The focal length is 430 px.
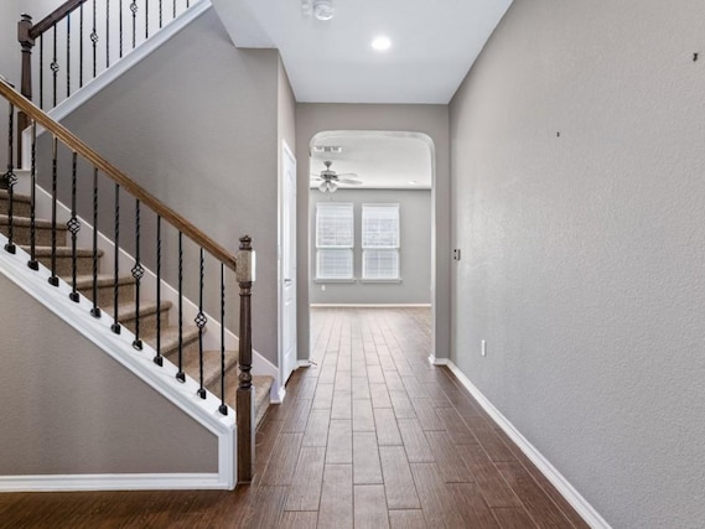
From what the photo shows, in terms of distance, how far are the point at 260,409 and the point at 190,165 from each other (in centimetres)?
195

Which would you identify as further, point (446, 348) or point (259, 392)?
point (446, 348)

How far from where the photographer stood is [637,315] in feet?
5.19

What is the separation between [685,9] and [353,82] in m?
2.91

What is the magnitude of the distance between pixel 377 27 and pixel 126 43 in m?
2.62

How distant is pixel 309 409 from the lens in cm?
321

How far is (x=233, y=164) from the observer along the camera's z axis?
132 inches

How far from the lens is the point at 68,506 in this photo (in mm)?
1905

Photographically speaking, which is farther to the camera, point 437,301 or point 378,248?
point 378,248

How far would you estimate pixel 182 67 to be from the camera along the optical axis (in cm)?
337

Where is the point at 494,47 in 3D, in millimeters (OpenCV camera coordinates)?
(1002, -1530, 3071)

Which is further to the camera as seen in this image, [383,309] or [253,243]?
[383,309]

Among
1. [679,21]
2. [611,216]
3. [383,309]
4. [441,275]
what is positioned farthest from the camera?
[383,309]

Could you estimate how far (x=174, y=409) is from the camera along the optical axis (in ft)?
6.71

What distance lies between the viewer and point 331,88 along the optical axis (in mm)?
4062

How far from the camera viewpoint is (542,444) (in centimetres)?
234

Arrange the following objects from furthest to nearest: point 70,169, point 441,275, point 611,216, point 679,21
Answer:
point 441,275 → point 70,169 → point 611,216 → point 679,21

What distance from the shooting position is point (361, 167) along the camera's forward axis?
779 centimetres

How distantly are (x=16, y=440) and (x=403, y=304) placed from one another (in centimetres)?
852

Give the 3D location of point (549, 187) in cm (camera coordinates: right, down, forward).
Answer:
(102, -40, 226)

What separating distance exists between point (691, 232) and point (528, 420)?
1.53m

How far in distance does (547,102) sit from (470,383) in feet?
7.64

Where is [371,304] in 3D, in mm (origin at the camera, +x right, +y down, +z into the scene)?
(423, 926, 10038)
